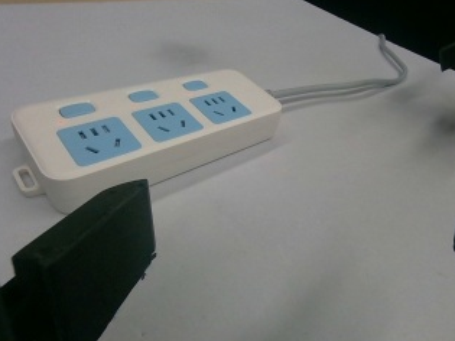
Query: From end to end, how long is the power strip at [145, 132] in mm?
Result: Around 160 mm
